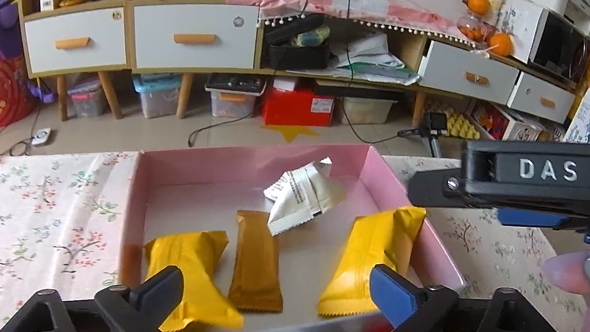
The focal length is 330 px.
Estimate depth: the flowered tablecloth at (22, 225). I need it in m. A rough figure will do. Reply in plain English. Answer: From the viewpoint of this photo, the flowered tablecloth at (22, 225) is 0.27m away.
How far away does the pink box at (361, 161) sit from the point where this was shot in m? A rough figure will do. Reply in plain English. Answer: Seen from the camera, the pink box at (361, 161) lies at a depth of 0.37m.
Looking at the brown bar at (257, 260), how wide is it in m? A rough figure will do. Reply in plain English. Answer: The width across the brown bar at (257, 260) works out to 0.04m.
